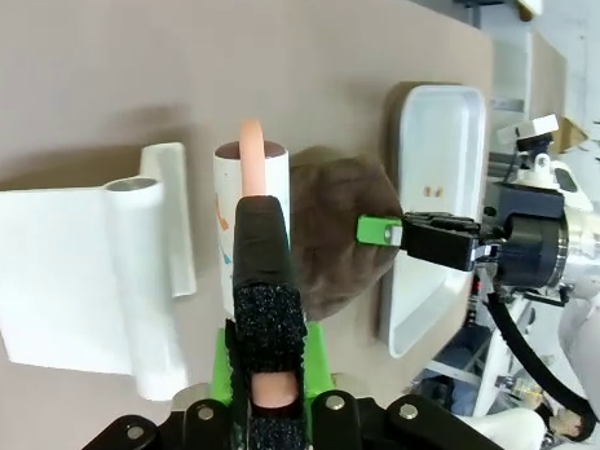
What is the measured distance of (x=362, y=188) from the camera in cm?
39.6

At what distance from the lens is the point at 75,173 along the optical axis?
247 millimetres

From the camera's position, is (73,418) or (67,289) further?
(73,418)

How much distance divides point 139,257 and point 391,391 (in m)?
0.630

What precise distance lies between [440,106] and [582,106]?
3364 mm

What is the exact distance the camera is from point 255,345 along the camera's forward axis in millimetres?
128

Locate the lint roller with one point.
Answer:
(251, 193)

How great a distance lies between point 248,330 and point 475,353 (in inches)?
94.36

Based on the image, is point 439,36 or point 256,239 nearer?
point 256,239

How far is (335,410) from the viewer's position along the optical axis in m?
0.106

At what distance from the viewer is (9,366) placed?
231 millimetres

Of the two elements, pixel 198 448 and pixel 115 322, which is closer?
pixel 198 448

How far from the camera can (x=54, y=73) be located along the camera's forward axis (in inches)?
8.80

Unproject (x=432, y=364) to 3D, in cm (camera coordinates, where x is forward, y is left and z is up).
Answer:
(224.0, -68.1, -69.8)

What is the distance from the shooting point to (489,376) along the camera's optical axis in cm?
207.4

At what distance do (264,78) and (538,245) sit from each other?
0.253m

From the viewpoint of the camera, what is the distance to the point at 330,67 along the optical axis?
42.0 cm

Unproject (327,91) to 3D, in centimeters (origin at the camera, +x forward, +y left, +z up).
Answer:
(42.4, -2.7, 12.5)
